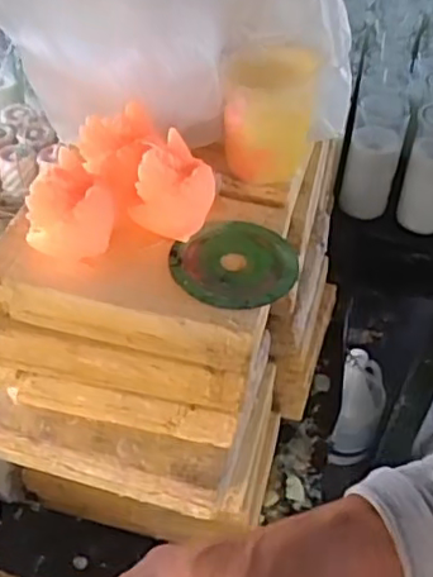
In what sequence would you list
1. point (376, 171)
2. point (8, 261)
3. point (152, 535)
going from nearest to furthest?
point (8, 261), point (152, 535), point (376, 171)

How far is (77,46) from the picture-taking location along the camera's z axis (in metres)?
0.497

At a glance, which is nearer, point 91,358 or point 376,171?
point 91,358

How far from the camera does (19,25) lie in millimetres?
477

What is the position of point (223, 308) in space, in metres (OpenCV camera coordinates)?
(0.004, 0.013, 0.497)

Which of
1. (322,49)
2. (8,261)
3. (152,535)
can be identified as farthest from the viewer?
(152,535)

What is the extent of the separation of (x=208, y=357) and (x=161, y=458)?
4.37 inches

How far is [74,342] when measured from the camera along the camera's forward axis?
51.4cm

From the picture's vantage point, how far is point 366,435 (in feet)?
4.978

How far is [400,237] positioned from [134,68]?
24.38 inches

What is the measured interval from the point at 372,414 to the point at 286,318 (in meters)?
0.913

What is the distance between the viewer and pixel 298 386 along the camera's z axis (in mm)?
742

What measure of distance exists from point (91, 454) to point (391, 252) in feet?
2.075

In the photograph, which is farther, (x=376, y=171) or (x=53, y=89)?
(x=376, y=171)

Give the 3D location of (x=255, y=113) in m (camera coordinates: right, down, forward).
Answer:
(0.029, -0.132, 0.532)

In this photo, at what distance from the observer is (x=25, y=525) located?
679 mm

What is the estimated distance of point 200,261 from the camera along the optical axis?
0.527 metres

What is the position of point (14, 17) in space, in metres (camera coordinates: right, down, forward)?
(-0.139, -0.186, 0.474)

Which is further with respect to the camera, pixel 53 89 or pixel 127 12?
pixel 53 89

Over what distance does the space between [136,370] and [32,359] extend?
0.266 feet

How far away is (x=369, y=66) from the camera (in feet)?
3.569

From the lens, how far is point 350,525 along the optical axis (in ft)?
1.193

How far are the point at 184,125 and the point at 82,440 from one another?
26.9 centimetres
